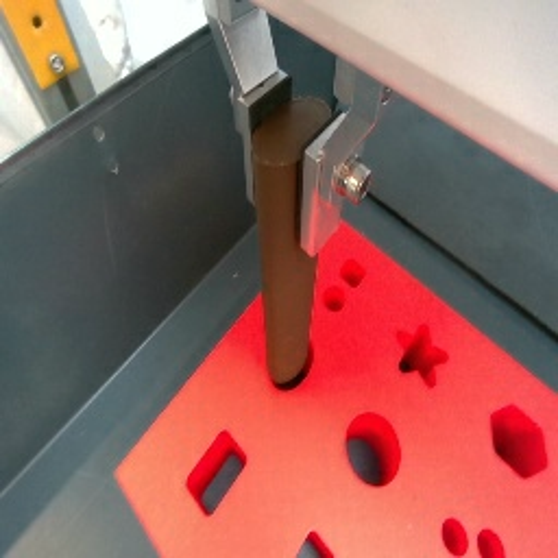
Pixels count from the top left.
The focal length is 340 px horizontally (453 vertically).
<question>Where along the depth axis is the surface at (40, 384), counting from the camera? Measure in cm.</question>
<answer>25.2</answer>
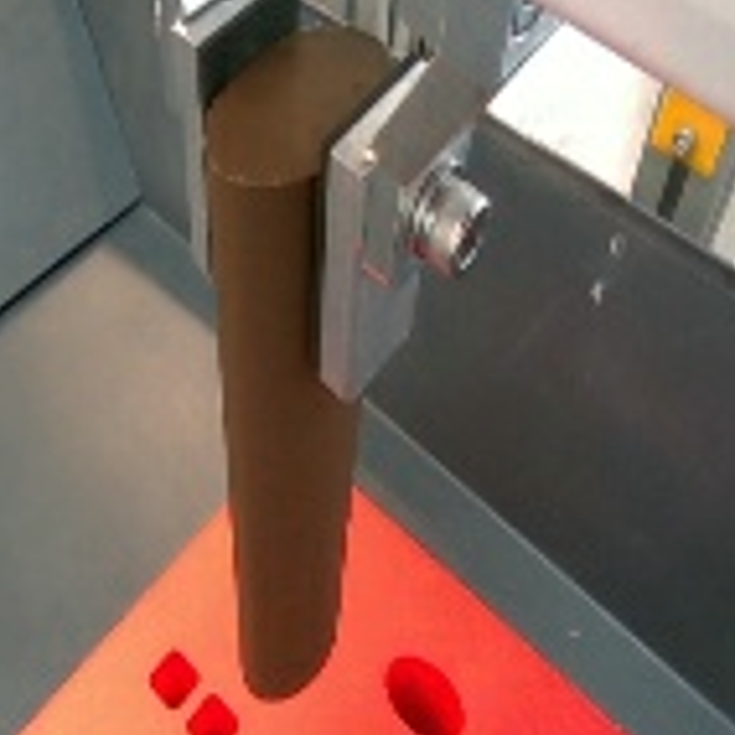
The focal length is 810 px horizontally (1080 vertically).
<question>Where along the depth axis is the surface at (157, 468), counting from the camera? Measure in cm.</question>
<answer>46.2</answer>
